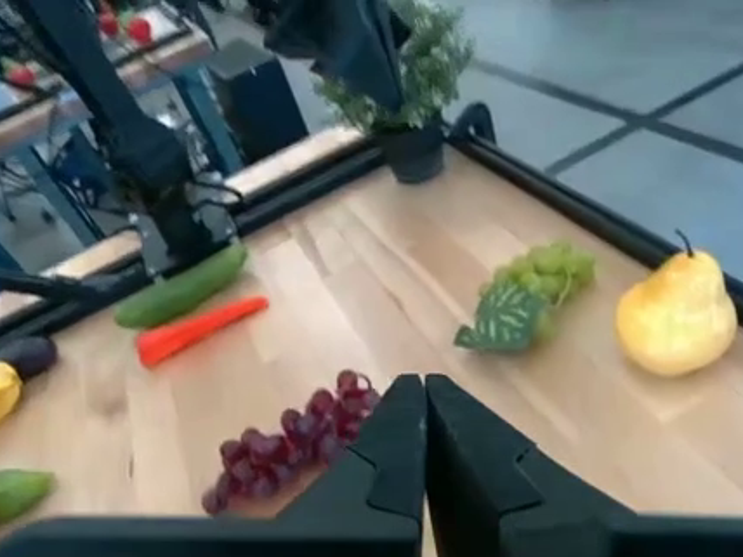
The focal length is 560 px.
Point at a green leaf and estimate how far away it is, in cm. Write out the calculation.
Pixel: (511, 306)
Opposite edges: (489, 349), (515, 285)
Apparent span = √((515 - 489)² + (349 - 285)²) = 69 px
Actual span ≈ 5.5 cm
Distance = focal length × actual span / apparent span = 560 × 5.5 / 69 = 44.6 cm
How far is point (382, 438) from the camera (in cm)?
7.7
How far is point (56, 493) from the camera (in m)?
0.513
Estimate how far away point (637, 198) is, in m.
1.913
